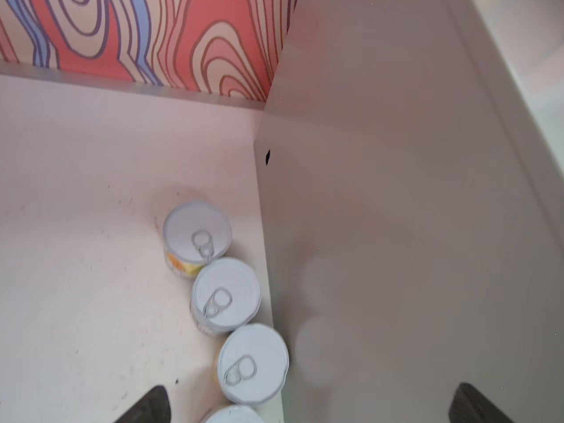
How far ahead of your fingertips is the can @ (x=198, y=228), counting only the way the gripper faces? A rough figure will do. 25 cm
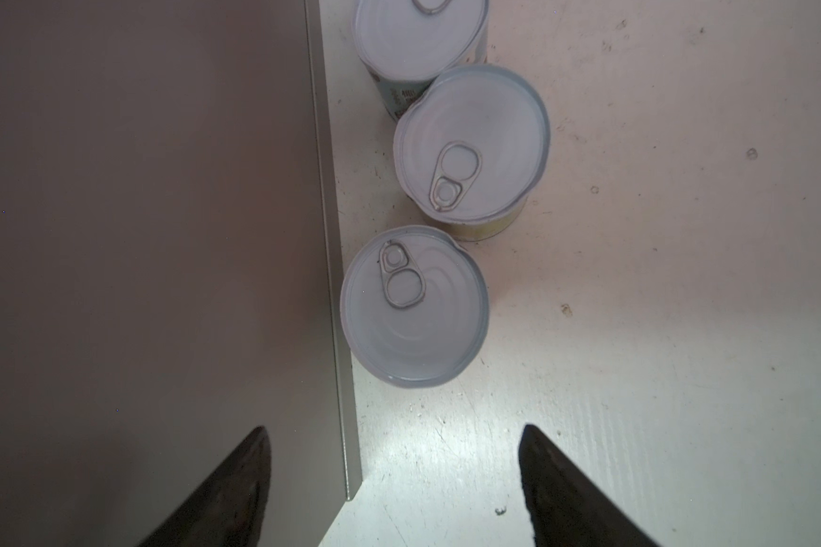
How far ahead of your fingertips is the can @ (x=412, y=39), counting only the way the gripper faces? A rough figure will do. 14 cm
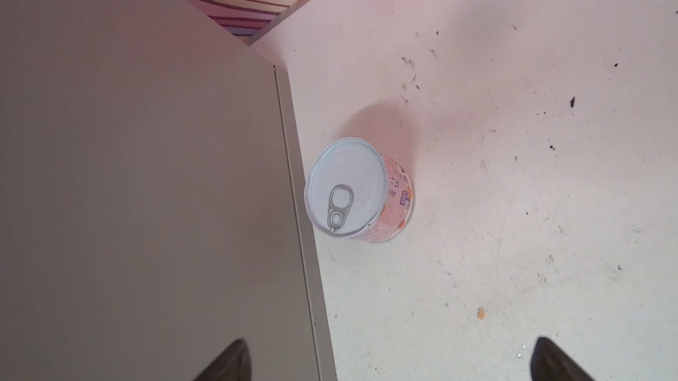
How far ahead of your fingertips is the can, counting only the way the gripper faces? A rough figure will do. 16 cm
